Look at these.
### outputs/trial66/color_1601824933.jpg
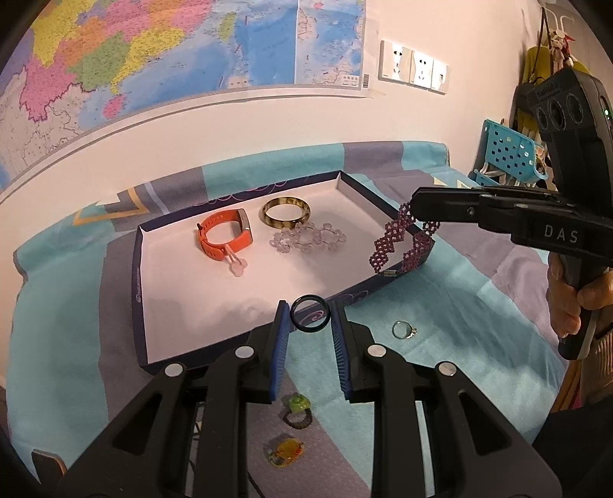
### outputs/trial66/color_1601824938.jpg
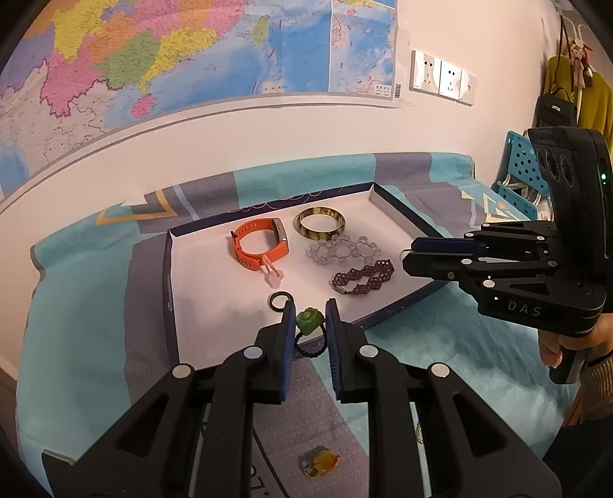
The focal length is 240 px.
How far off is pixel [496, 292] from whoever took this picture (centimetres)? Roughly 9.1 cm from the viewpoint.
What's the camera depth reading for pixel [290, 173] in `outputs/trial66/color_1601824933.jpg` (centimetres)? Pixel [290, 173] in `outputs/trial66/color_1601824933.jpg` sits about 38.1 cm away.
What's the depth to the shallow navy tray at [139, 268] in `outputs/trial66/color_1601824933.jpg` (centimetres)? The depth is 19.7 cm.
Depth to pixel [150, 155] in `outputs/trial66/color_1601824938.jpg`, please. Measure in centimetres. I'd say 26.2 cm.
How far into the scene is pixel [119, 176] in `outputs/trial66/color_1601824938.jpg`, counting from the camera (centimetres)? Pixel [119, 176] in `outputs/trial66/color_1601824938.jpg` sits about 25.3 cm away.
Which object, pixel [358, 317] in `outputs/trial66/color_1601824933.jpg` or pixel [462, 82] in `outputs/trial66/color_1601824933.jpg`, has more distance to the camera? Pixel [462, 82] in `outputs/trial66/color_1601824933.jpg` is further away.
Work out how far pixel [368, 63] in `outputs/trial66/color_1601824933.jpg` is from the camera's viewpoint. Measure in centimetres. It's about 32.8 cm away.
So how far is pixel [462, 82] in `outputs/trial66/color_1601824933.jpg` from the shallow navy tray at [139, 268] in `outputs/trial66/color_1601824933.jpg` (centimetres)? roughly 82.4 cm
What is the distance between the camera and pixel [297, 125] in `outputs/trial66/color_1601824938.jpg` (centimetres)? Estimated at 32.9 cm.
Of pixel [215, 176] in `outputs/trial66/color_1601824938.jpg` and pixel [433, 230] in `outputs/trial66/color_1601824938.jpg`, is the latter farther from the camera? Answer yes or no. No
